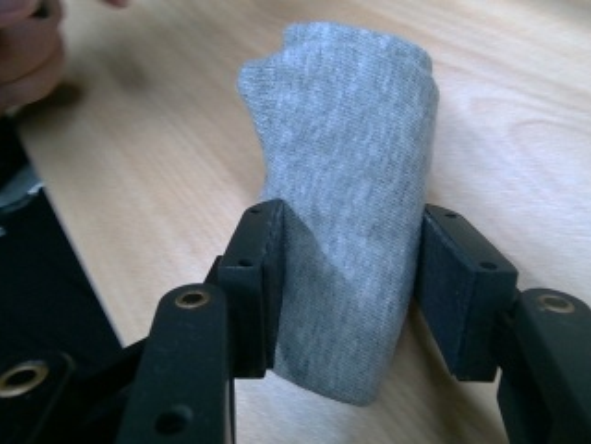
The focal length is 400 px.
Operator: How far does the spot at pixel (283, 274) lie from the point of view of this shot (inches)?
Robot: 3.3 inches
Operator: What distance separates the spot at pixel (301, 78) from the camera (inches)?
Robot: 3.4 inches
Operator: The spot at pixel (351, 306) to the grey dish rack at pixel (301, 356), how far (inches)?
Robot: I can't find the grey dish rack in this picture.
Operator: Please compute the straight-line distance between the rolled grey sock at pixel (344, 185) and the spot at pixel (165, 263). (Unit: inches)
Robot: 3.5 inches
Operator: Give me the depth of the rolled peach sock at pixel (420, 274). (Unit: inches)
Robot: This photo doesn't show any rolled peach sock.
